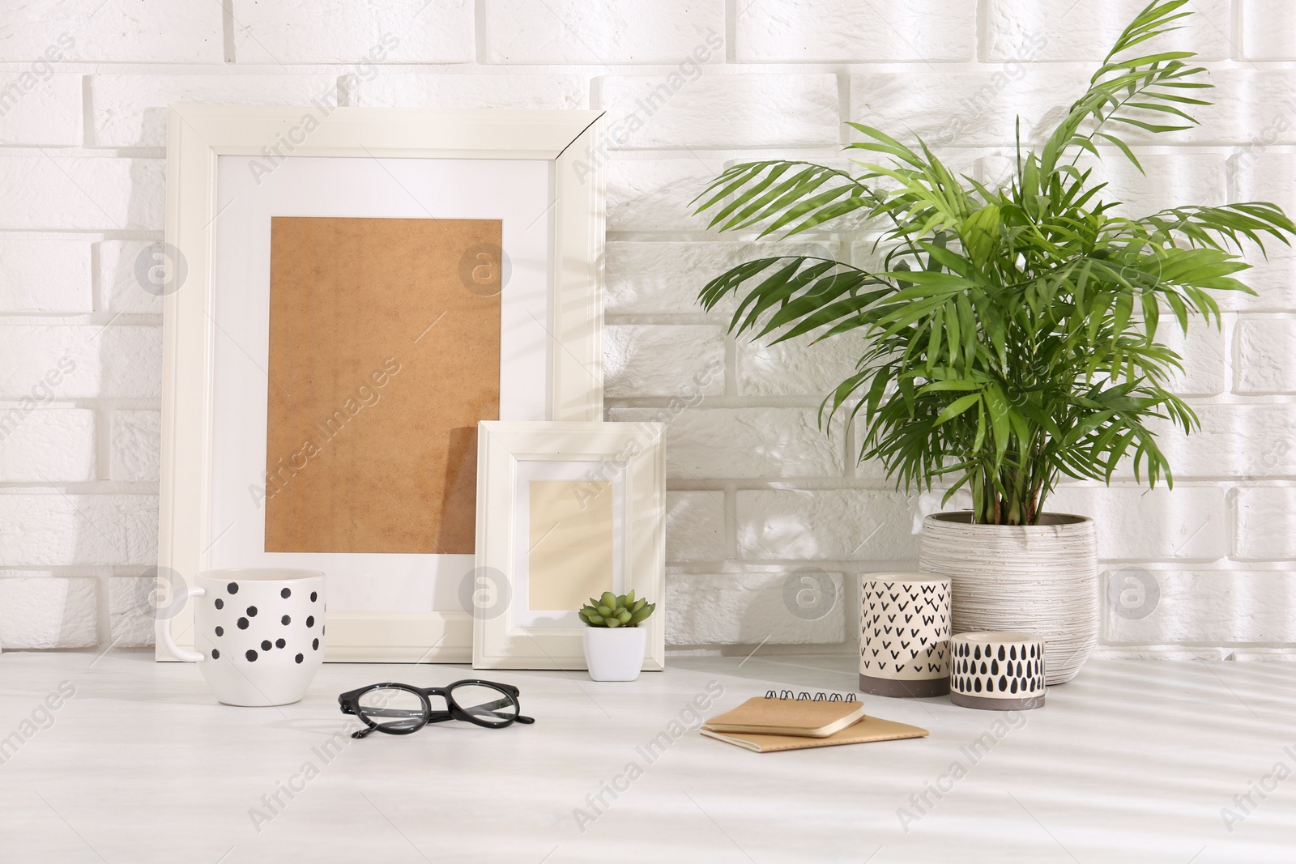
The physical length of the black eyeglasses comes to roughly 14.0 centimetres.
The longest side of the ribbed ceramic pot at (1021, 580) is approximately 15.8 centimetres.
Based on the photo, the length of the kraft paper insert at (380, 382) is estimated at 29.5 centimetres.
